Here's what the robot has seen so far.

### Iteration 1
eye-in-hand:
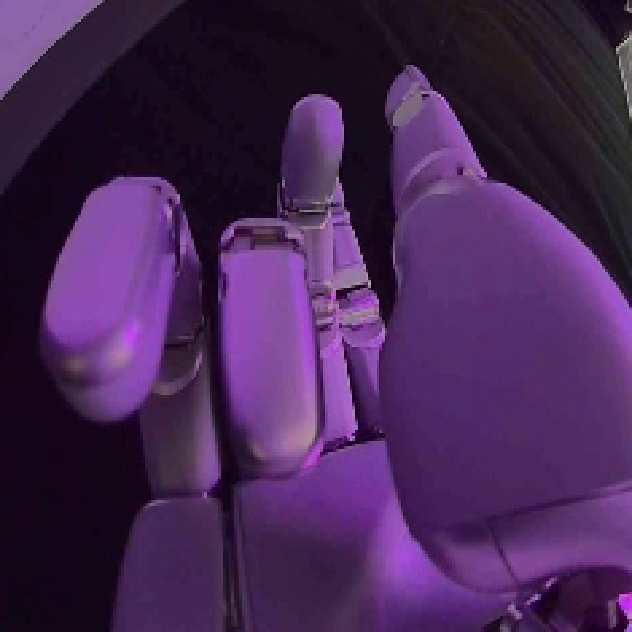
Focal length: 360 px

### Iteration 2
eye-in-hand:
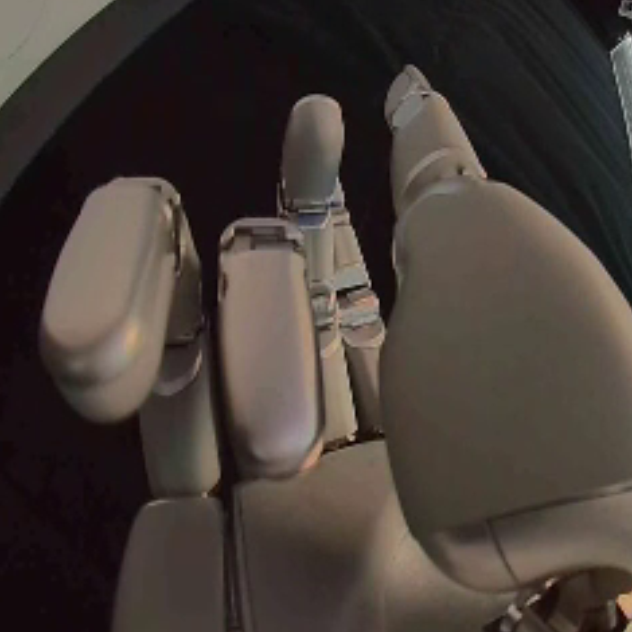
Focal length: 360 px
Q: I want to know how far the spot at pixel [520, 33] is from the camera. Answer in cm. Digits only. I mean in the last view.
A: 122

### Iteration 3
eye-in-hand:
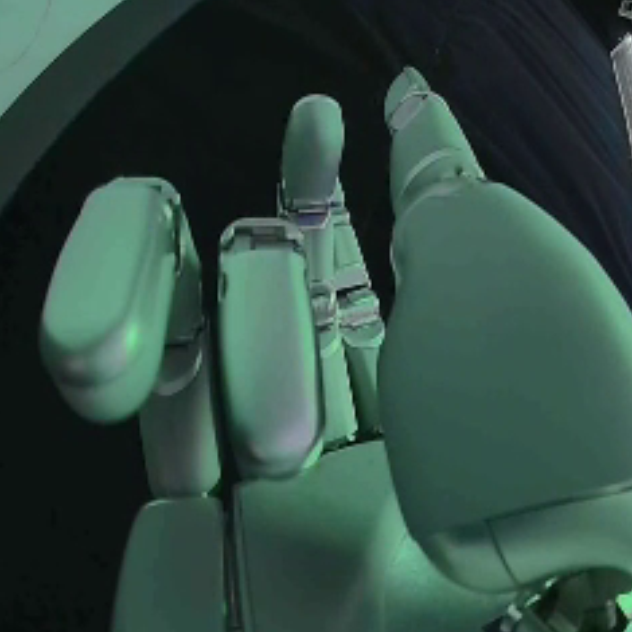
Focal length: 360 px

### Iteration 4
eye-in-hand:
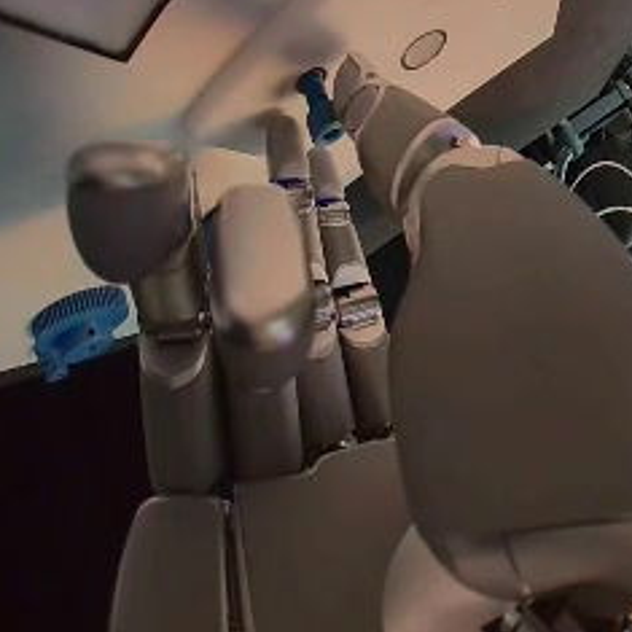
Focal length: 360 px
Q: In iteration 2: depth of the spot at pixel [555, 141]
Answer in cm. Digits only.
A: 114
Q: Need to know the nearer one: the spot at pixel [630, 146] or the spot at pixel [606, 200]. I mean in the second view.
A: spot at pixel [606, 200]
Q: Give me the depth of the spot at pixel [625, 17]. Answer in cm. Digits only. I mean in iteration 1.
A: 155
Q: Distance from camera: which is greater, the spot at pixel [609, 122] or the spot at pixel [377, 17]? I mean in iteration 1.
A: spot at pixel [609, 122]
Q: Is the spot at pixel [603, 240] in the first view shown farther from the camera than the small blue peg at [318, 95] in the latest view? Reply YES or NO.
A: YES
